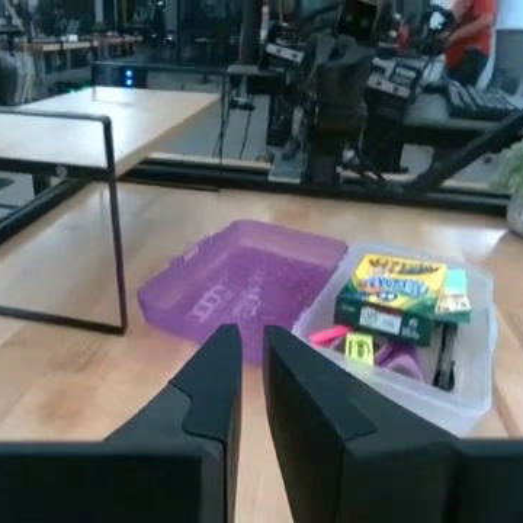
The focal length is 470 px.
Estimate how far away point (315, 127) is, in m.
0.69
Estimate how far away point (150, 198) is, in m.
0.70
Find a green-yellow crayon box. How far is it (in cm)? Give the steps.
Location: (388, 297)
Edges: (345, 285), (434, 305)
Size in the image = sqrt((434 - 345)**2 + (305 - 285)**2) = 91 px
Real size ~ 6.8 cm
Depth = focal length * real size / size in the image = 470 * 6.8 / 91 = 35.1 cm
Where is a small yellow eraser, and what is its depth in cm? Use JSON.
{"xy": [359, 342], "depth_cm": 35.7}
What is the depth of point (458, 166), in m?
0.67
